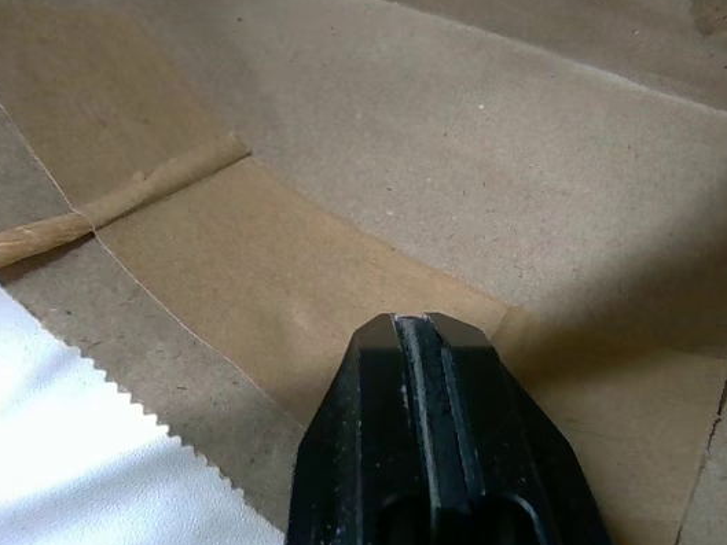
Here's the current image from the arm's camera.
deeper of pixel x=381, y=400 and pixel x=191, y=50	pixel x=191, y=50
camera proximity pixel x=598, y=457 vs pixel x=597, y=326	pixel x=598, y=457
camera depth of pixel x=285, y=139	13.8cm
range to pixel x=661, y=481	8.9cm
